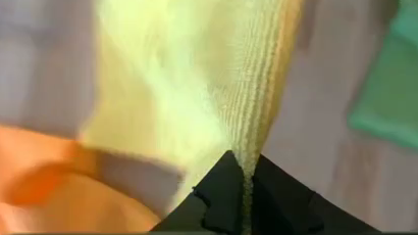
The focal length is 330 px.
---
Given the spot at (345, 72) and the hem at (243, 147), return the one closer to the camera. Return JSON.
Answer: {"result": "hem at (243, 147)"}
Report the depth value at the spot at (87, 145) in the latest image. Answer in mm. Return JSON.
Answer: {"result_mm": 324}
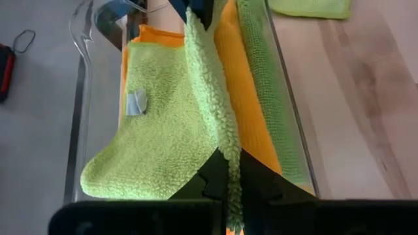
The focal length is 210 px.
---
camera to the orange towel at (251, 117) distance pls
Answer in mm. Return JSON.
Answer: {"result_mm": 134}
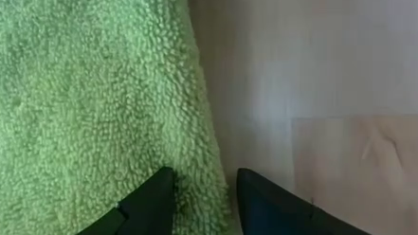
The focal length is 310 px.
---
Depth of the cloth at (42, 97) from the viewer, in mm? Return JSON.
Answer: {"result_mm": 103}
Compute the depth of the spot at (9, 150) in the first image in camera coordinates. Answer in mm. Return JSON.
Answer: {"result_mm": 324}
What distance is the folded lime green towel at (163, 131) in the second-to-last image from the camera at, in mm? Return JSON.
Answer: {"result_mm": 207}
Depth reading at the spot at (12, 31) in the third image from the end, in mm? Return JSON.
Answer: {"result_mm": 337}
